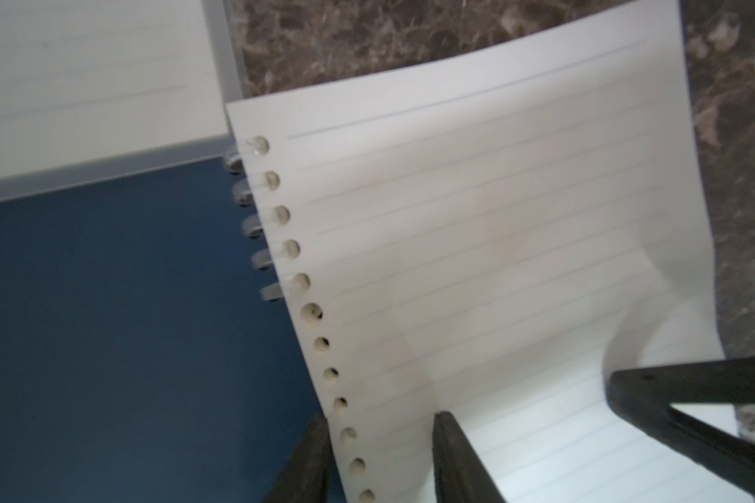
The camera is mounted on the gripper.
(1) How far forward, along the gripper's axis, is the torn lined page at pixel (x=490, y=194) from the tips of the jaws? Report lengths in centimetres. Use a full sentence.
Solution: Depth-wise, along the approach, the torn lined page at pixel (x=490, y=194) lies in front of the fingers by 3.7 centimetres.
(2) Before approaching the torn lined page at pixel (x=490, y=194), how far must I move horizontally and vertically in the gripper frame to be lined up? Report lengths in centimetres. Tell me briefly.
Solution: Move 3.7 centimetres to the right and 6.2 centimetres up.
